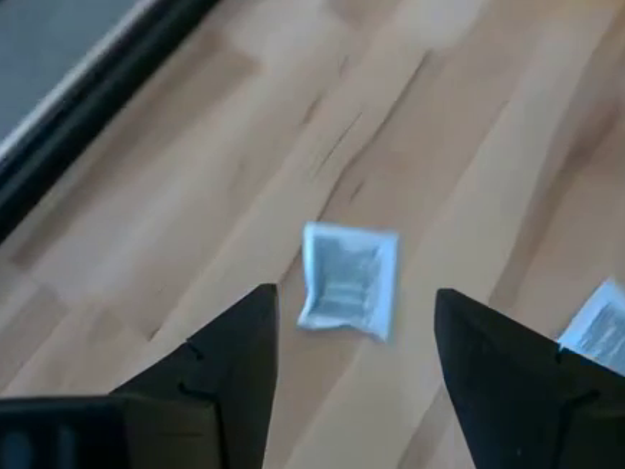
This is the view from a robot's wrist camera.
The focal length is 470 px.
The white packet located at [349, 255]: how wide?
A) 8.6 cm B) 2.5 cm C) 4.6 cm
Answer:
C
depth from camera for the white packet located at [349, 255]
A) 35.4 cm B) 51.0 cm C) 24.6 cm
Answer:
C
